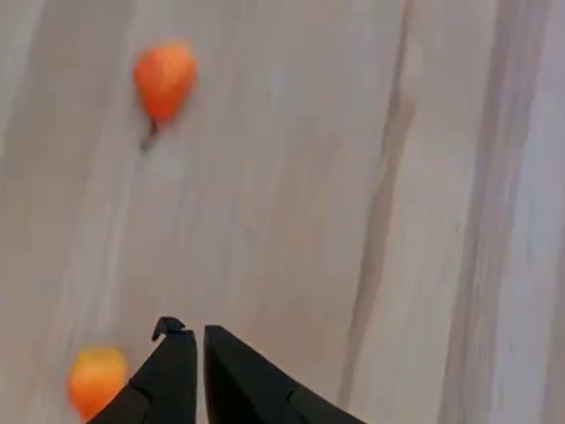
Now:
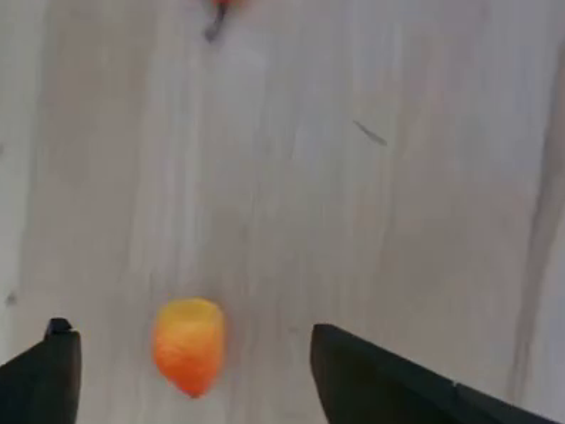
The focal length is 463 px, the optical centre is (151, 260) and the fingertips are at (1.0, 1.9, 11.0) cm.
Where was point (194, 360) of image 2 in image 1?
[101, 394]
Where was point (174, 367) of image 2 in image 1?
[83, 399]
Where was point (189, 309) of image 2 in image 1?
[101, 354]
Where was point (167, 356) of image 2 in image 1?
[79, 389]
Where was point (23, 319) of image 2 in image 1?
out of view
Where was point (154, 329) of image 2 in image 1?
[69, 368]
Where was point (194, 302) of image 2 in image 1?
[105, 349]
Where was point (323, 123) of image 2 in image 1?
[218, 223]
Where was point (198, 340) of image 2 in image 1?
[106, 379]
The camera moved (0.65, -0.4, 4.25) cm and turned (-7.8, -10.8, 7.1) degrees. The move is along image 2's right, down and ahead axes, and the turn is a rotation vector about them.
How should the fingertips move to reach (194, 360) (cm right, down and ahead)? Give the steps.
Match in image 1: (101, 394)
Lens distortion: small
With the camera's turn undone = (101, 394) rotated by (7.8, 10.8, -7.1) degrees = (201, 328)
Parallax in y = 328 − 360 = -32 px
Pixels from centre = 328 − 260 = 68 px
Depth = (focal length × move down − pixels from centre × move ahead) / parallax = (463 × (-0.4) − 68 × 4.25) / (-32) = (-185.2 − 289) / (-32) = -474.2 / (-32) = 14.8 cm
Right of the camera = (x − centre x) × depth / focal length = (194 − 151) × 14.8 / 463 = 1.4 cm
Down from the camera = (y − centre y) × depth / focal length = (360 − 260) × 14.8 / 463 = 3.2 cm
Offset = (right, down, depth) − fingertips = (1.4, 3.2, 14.8) − (1.0, 1.9, 11.0) = (0.4, 1.3, 3.8) cm
Is that point where the fingertips would close? no
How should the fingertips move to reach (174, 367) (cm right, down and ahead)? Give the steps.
Match in image 1: (83, 399)
Lens distortion: small
With the camera's turn undone = (83, 399) rotated by (7.8, 10.8, -7.1) degrees = (185, 334)
Parallax in y = 334 − 367 = -33 px
Pixels from centre = 334 − 260 = 74 px
Depth = (focal length × move down − pixels from centre × move ahead) / parallax = (463 × (-0.4) − 74 × 4.25) / (-33) = (-185.2 − 314.5) / (-33) = -499.7 / (-33) = 15.1 cm
Right of the camera = (x − centre x) × depth / focal length = (174 − 151) × 15.1 / 463 = 0.8 cm
Down from the camera = (y − centre y) × depth / focal length = (367 − 260) × 15.1 / 463 = 3.5 cm
Offset = (right, down, depth) − fingertips = (0.8, 3.5, 15.1) − (1.0, 1.9, 11.0) = (-0.2, 1.6, 4.1) cm
Is that point where the fingertips would close? no
